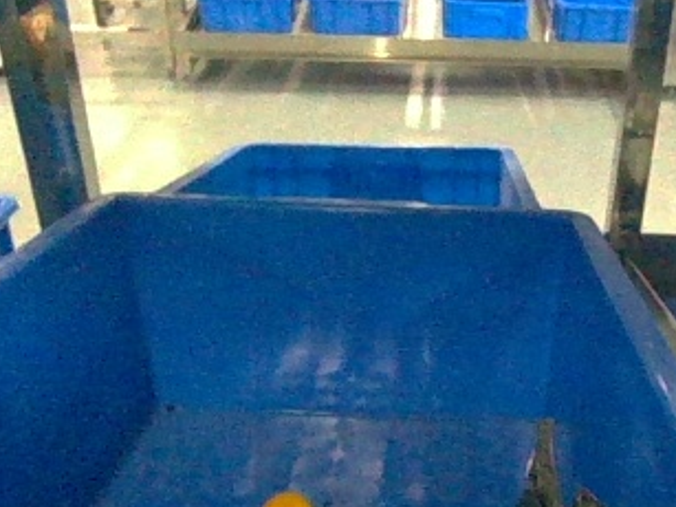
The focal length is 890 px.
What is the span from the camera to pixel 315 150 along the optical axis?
44.13 inches

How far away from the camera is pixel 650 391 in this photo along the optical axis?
1.228 ft

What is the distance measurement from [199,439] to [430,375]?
0.178 m

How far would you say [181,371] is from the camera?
0.707 m

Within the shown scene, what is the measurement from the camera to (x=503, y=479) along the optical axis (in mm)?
600

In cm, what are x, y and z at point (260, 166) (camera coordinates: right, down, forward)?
(-9.0, -10.5, 112.5)

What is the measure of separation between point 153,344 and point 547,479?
2.042 feet

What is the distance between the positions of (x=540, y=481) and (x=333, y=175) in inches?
40.28

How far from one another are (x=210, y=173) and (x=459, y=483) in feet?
1.547

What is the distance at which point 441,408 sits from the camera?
2.256 feet

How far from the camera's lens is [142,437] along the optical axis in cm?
67.5

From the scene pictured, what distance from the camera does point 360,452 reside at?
2.109 feet

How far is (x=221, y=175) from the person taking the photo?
3.236ft

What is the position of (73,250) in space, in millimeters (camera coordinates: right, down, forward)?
(-165, -1, 596)

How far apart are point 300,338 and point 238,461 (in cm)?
10.5

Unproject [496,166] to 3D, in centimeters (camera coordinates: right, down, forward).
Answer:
(19.1, -10.5, 106.9)

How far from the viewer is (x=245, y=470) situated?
0.631 m
